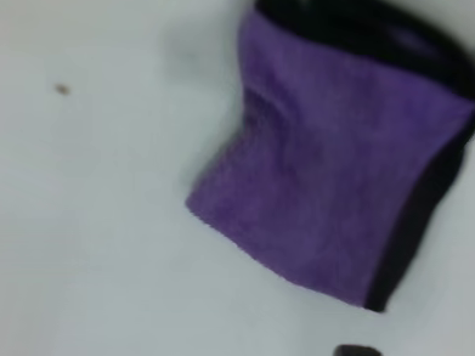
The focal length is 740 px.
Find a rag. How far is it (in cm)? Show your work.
Location: (346, 173)
Opposite edges: (256, 259), (406, 11)
Size in the image = √((406 - 256)² + (259 - 11)²) = 290 px
Physical size ≈ 13.2 cm
Depth = focal length · physical size / size in the image = 740 · 13.2 / 290 = 33.7 cm
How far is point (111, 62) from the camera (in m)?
0.320
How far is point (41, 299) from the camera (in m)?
0.368
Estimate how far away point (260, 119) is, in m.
0.332
